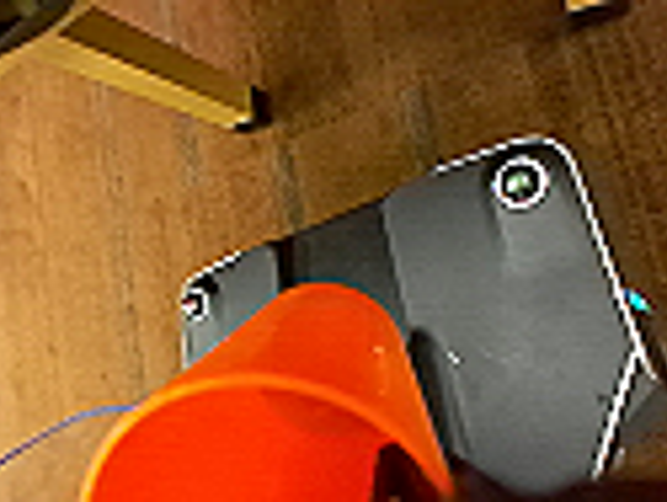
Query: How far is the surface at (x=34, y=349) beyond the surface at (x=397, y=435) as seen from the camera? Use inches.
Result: 60.1
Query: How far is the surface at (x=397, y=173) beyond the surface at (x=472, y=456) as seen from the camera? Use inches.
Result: 14.4
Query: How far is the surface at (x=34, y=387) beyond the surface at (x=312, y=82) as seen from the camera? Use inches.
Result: 23.6
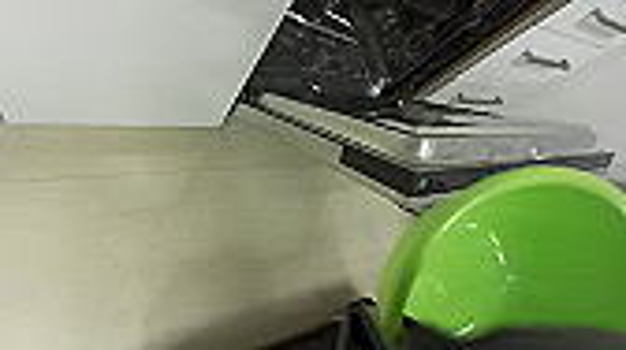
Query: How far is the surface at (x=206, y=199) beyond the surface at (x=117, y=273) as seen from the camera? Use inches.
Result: 6.2
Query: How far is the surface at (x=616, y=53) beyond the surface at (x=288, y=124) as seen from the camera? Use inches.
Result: 12.9
